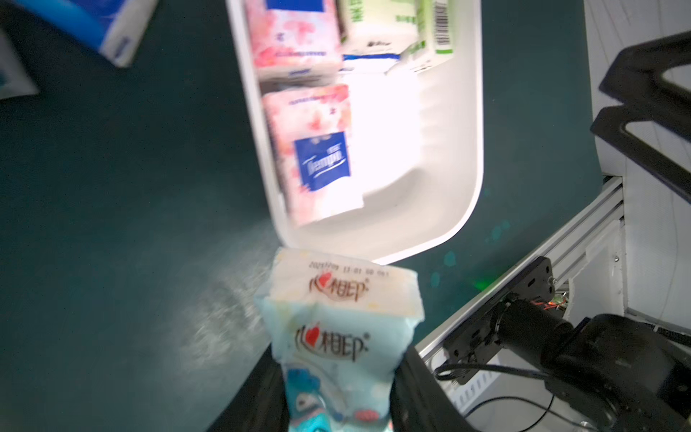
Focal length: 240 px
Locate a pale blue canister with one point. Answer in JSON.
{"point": null}
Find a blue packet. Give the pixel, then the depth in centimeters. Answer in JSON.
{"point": [336, 322], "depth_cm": 6.8}
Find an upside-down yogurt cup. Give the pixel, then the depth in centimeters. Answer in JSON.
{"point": null, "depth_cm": null}
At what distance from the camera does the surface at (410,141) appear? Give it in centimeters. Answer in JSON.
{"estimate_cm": 23.0}
